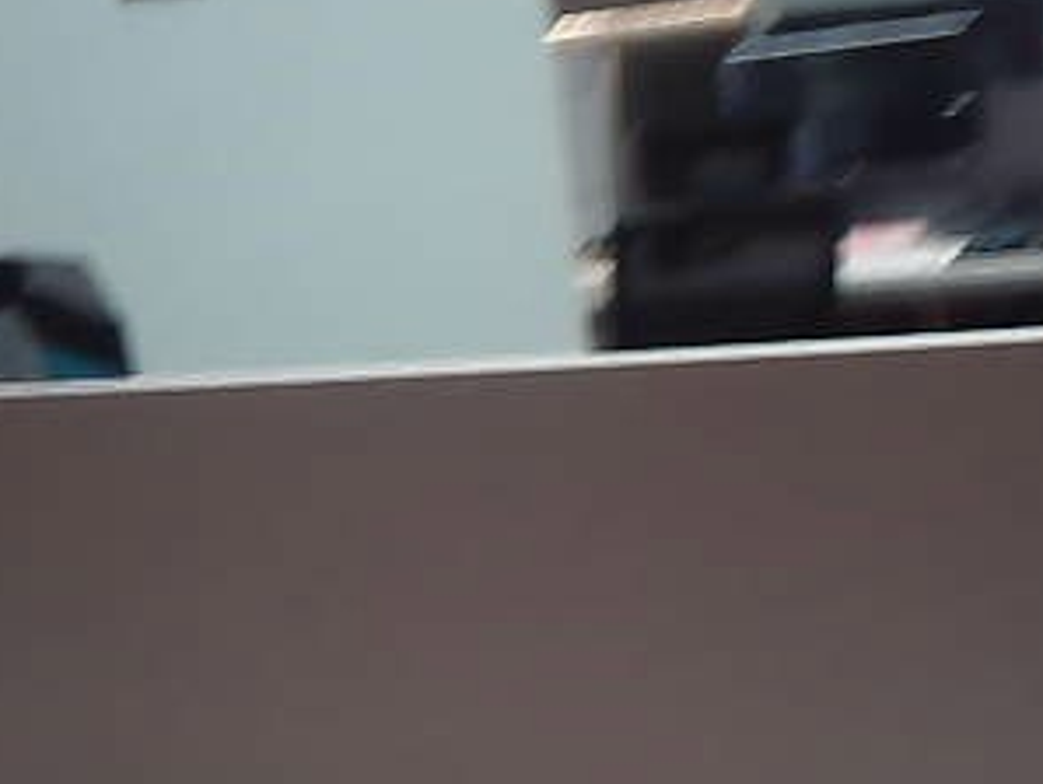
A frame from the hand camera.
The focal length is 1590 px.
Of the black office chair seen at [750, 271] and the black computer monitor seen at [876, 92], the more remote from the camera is the black computer monitor.
